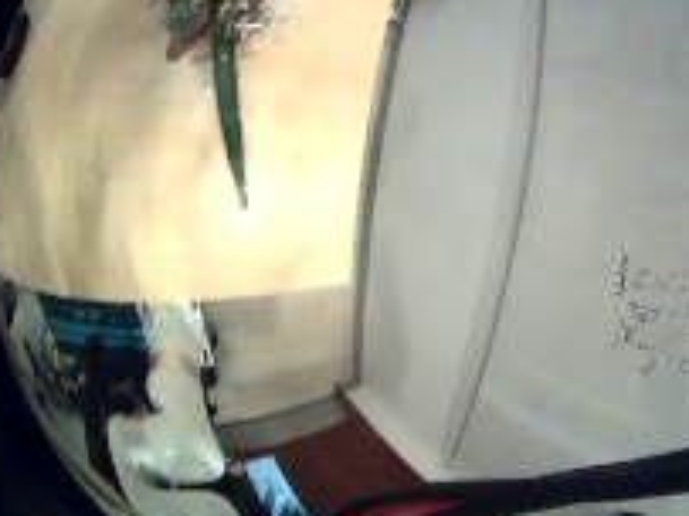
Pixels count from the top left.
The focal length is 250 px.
Q1. depth of the spot at (561, 385)
Report lengths in metres. A rough figure will do.
A1. 0.53

Q2. Distance of the white wall @ (602, 140) from the lens (metres)? A rough figure will do.
A2. 0.33

Q3. What depth would a depth sensor at the camera report for the spot at (520, 392) (metres)? A rough figure will do.
A3. 0.67

Q4. What's the depth to the spot at (273, 229) (metres)? A rough figure will do.
A4. 0.48

Q5. Guess how far the spot at (548, 56) is from the lens. Report lengths in metres. A rough figure will do.
A5. 0.39

Q6. Compare the depth of the spot at (595, 205) and the spot at (524, 174); which is closer to the camera?
A6. spot at (595, 205)

